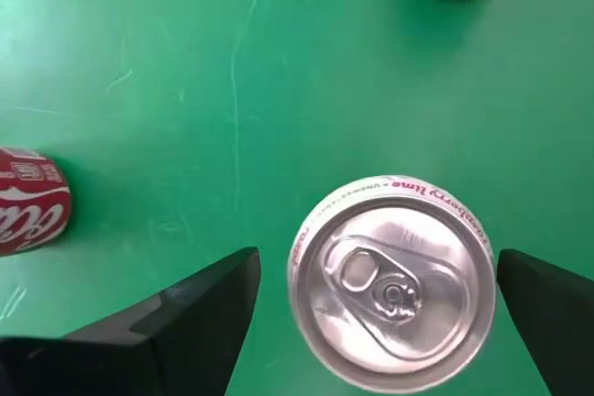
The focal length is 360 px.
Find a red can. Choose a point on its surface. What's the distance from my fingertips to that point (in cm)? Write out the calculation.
Where the fingertips would meet: at (380, 263), depth ~ 11.0 cm
Red can: at (30, 185), depth ~ 19.9 cm
Ahead = object depth - fingertip depth = 19.9 - 11.0 = 8.9 cm
Right of the fingertips ~ -18.9 cm
Down from the fingertips ~ -2.8 cm
Straight-line distance = sqrt(ahead**2 + right**2 + down**2) = sqrt(8.9**2 + (-18.9)**2 + (-2.8)**2) = 21.1 cm
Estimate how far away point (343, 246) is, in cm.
9.5
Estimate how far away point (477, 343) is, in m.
0.095
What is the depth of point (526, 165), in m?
0.212
